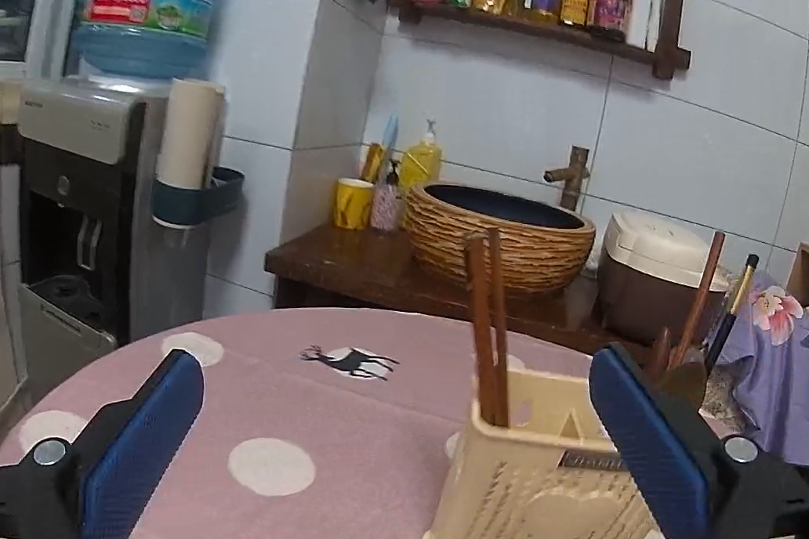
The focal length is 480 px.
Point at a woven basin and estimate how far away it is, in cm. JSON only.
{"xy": [545, 244], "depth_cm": 78.1}
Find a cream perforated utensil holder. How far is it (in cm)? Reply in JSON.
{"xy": [541, 512], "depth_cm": 21.7}
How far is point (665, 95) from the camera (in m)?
1.05
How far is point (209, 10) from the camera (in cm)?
79.1
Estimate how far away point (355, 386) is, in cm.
49.1
